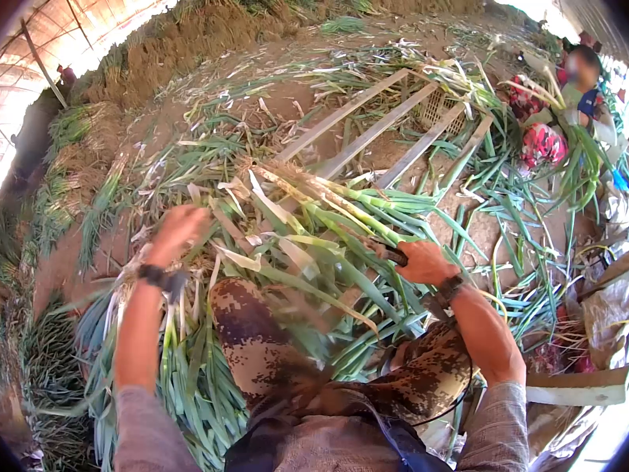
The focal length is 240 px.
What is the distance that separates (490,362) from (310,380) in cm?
40.9

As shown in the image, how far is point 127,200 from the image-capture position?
126.7 centimetres

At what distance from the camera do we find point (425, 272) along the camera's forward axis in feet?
1.424

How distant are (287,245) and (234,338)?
0.329 m

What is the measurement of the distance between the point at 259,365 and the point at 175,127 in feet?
5.645

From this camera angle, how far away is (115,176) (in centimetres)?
134.1

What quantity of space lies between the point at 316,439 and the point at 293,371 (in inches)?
10.78

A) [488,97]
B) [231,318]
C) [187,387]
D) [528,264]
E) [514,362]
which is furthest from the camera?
[488,97]

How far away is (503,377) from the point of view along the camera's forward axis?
22.8 cm

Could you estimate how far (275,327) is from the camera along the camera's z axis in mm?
501

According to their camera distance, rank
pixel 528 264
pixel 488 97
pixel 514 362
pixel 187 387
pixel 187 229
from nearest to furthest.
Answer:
pixel 514 362
pixel 187 229
pixel 187 387
pixel 528 264
pixel 488 97

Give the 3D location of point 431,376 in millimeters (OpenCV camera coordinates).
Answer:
(226, 269, 368)

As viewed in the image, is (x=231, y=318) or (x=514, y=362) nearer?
(x=514, y=362)

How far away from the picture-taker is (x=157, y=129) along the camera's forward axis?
1555 millimetres

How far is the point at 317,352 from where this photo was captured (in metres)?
0.813

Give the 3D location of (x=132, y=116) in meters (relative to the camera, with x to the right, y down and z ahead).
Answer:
(-1.812, -1.209, 1.676)

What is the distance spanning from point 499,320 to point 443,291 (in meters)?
0.123

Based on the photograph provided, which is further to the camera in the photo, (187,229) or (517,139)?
(517,139)

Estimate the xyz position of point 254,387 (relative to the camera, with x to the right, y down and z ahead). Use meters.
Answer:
(-0.130, 0.328, 0.440)

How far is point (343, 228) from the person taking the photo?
2.126ft

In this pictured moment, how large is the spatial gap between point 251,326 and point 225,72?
2.281 metres

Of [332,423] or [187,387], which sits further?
[187,387]

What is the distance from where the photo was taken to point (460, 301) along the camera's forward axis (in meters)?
0.362
